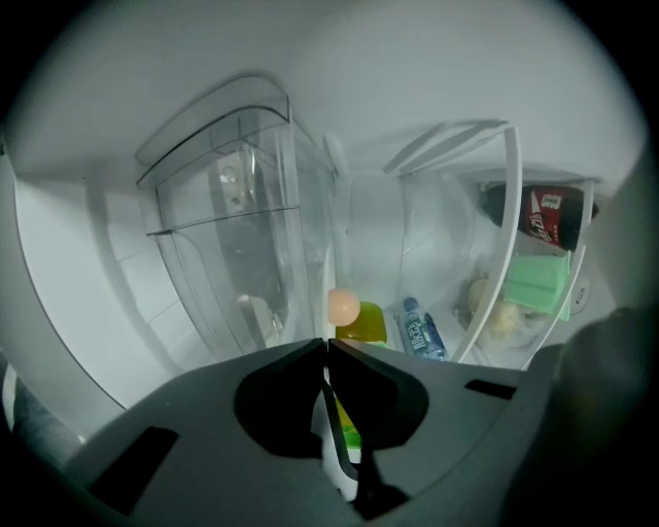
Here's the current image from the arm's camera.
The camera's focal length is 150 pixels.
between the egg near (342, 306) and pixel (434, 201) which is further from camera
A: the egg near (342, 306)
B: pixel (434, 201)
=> B: pixel (434, 201)
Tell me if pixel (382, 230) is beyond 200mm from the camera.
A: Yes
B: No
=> A: Yes
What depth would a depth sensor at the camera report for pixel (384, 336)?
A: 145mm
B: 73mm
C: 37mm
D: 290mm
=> D: 290mm
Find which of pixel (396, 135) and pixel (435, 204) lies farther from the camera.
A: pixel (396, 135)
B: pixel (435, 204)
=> B: pixel (435, 204)
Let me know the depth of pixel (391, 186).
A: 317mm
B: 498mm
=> A: 317mm
